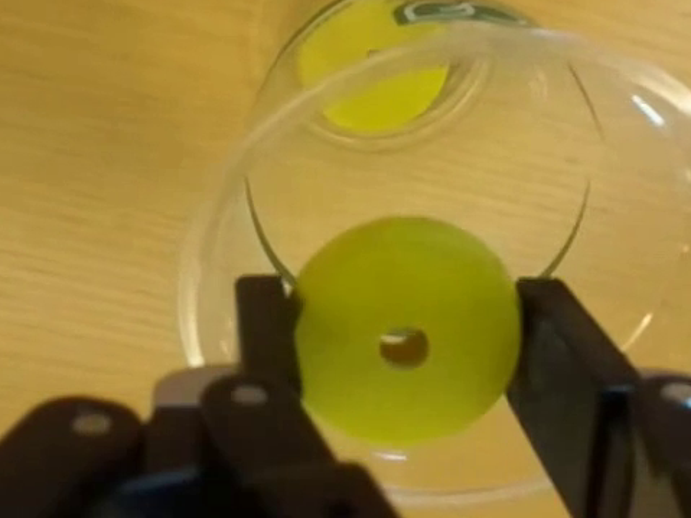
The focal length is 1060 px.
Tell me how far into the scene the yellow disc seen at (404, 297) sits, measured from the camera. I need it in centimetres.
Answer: Around 16.3 centimetres
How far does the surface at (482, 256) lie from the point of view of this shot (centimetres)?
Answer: Around 16.5 centimetres
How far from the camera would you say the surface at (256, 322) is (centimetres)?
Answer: Around 14.9 centimetres
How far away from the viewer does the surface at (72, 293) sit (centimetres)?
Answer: Around 30.1 centimetres
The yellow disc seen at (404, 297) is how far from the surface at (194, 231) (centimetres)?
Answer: Around 13.0 centimetres
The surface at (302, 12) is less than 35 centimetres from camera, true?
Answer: Yes
